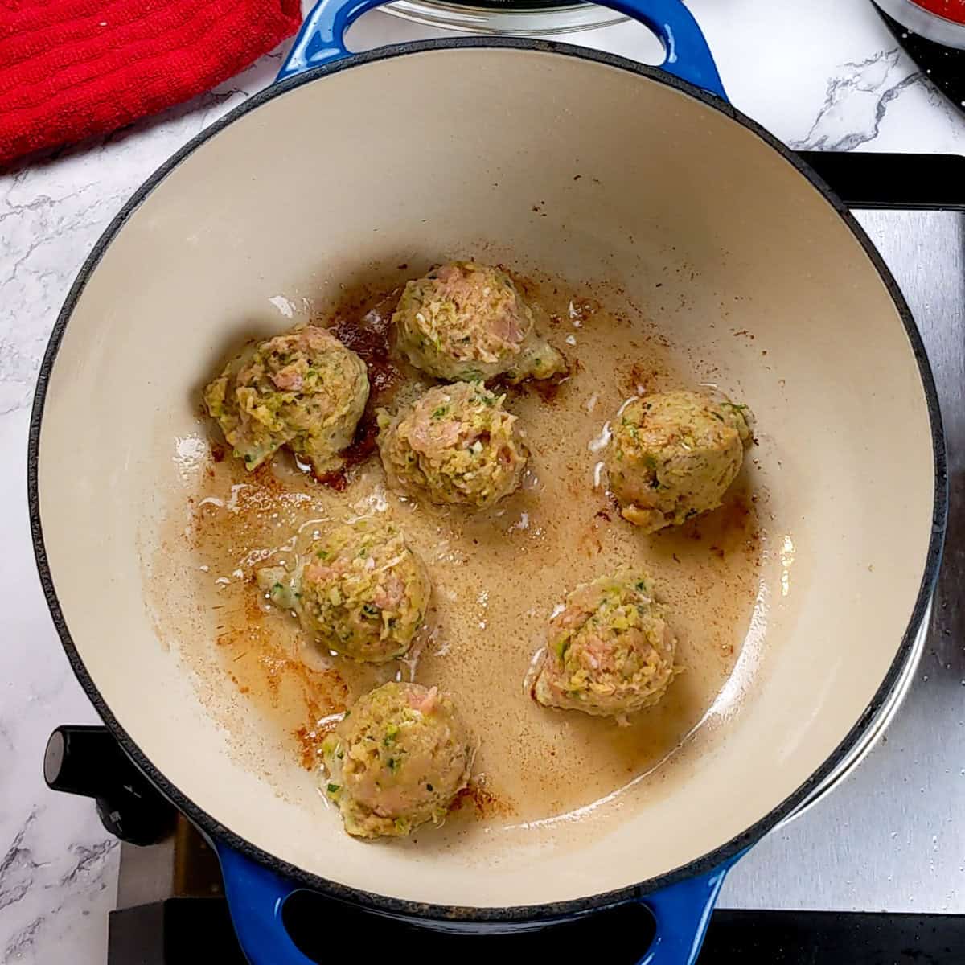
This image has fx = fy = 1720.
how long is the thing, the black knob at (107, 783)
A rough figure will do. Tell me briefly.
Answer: Around 0.04 m, longest side.
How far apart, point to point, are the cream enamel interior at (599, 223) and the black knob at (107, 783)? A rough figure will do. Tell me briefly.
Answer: It comes to 0.24 m.
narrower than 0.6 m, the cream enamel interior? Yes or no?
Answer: Yes.
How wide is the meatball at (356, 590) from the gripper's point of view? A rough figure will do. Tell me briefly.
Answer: 0.04 m or so.
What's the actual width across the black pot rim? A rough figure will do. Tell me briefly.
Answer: roughly 0.25 m
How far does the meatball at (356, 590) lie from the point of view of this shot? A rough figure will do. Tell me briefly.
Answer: 0.51 m from the camera.
